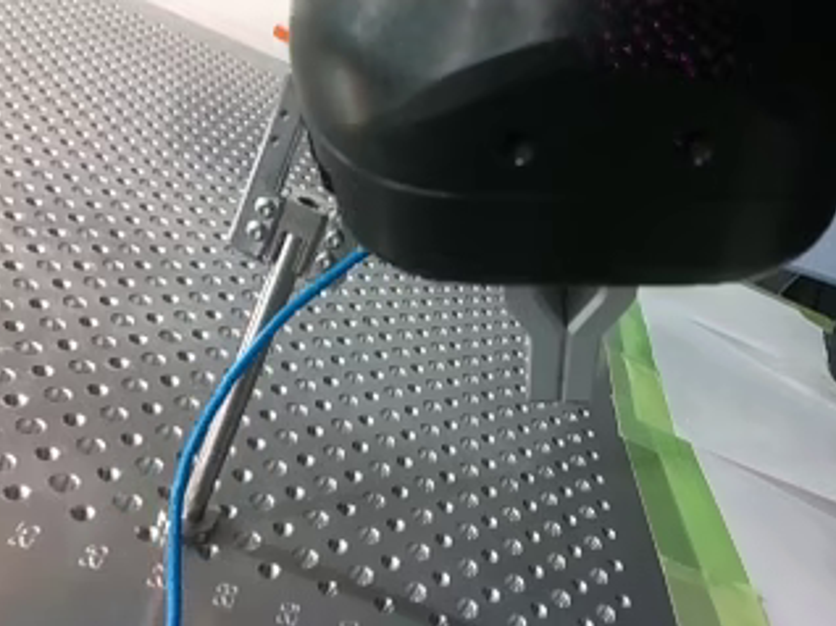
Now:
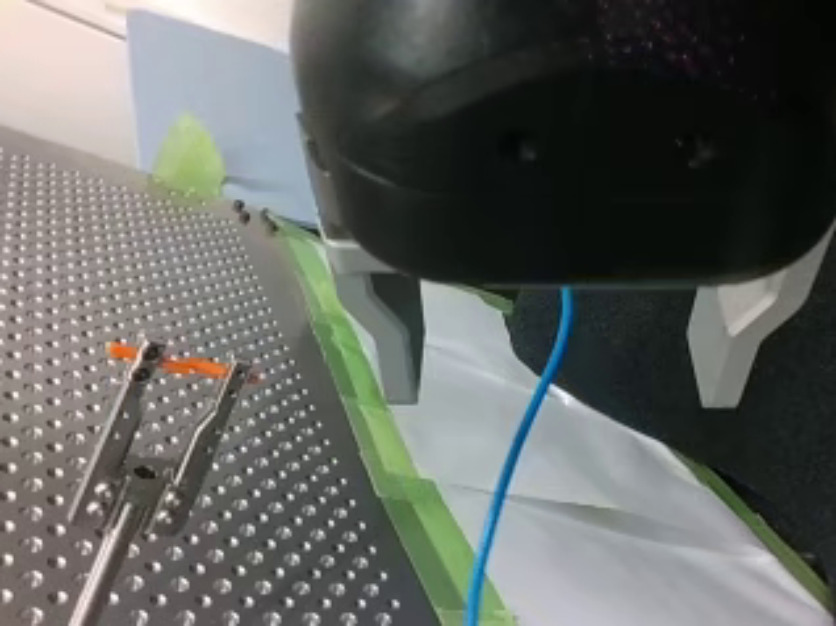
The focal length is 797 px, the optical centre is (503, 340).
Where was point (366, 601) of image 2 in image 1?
[578, 519]
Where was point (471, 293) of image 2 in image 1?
[790, 307]
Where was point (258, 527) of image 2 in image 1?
[482, 422]
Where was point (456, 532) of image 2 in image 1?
[705, 495]
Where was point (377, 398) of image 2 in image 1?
[647, 358]
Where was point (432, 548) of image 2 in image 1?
[671, 499]
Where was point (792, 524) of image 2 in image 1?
out of view
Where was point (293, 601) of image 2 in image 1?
[496, 492]
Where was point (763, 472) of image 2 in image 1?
out of view
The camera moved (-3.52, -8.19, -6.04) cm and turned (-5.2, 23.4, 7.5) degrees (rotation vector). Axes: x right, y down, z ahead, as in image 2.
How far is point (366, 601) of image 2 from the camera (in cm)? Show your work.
Same point in image 1: (578, 519)
Lens distortion: small
With the camera's turn undone = (578, 519) rotated by (5.2, -23.4, -7.5) degrees = (265, 460)
Disparity in y = 460 − 601 = -141 px
Pixels from centre = 460 − 340 = 120 px
Depth = (focal length × move down − pixels from centre × move ahead) ÷ disparity = (797 × (-8.19) − 120 × (-6.04)) ÷ (-141) = (-6527.43 − (-724.8)) ÷ (-141) = -5802.63 ÷ (-141) = 41.2 cm
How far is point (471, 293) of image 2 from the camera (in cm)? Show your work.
Same point in image 1: (790, 307)
Lens distortion: small
With the camera's turn undone = (790, 307) rotated by (5.2, -23.4, -7.5) degrees = (444, 223)
Disparity in y = 223 − 293 = -70 px
Pixels from centre = 223 − 340 = -117 px
Depth = (focal length × move down − pixels from centre × move ahead) ÷ disparity = (797 × (-8.19) − (-117) × (-6.04)) ÷ (-70) = (-6527.43 − 706.68) ÷ (-70) = -7234.11 ÷ (-70) = 103.3 cm
